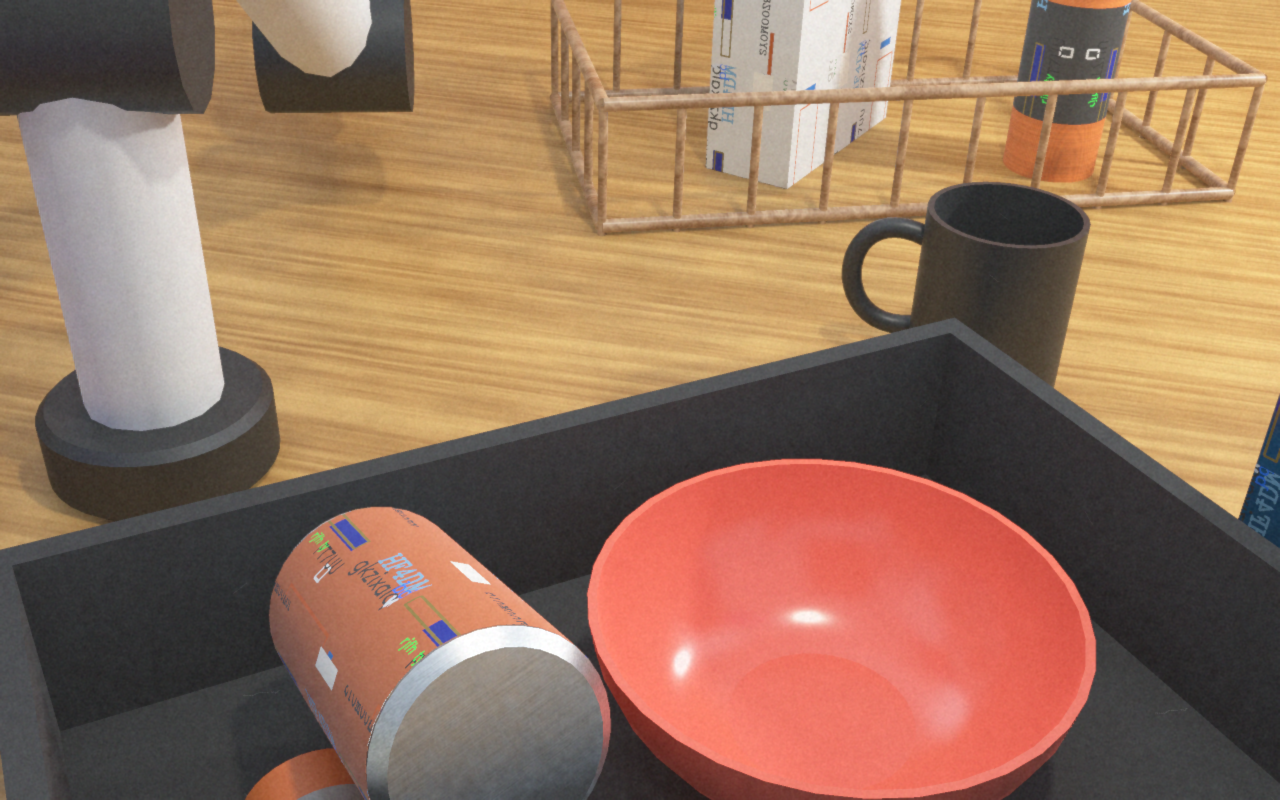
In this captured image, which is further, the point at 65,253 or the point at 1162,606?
the point at 65,253

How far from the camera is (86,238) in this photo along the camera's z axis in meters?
0.503

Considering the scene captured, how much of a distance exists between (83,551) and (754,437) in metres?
0.249

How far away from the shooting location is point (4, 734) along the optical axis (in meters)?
0.355

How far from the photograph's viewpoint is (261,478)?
0.582m

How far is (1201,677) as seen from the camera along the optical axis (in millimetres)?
468

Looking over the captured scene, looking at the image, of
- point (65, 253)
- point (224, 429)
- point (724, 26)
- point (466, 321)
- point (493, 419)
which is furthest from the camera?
point (724, 26)

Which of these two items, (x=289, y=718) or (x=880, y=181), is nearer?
(x=289, y=718)

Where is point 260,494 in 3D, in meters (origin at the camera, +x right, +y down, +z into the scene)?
(-0.127, 0.032, 0.448)

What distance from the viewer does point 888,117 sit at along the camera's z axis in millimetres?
979

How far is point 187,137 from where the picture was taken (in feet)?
2.989

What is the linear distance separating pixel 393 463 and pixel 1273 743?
31.1cm

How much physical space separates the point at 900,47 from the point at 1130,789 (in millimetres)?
802

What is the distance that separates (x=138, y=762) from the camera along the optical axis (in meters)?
0.441

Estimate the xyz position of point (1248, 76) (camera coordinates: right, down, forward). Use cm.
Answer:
(37.2, -19.8, 81.8)

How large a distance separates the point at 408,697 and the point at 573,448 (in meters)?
0.180

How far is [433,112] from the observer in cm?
96.4

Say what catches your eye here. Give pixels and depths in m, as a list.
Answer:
- can (433, 667): 0.327 m
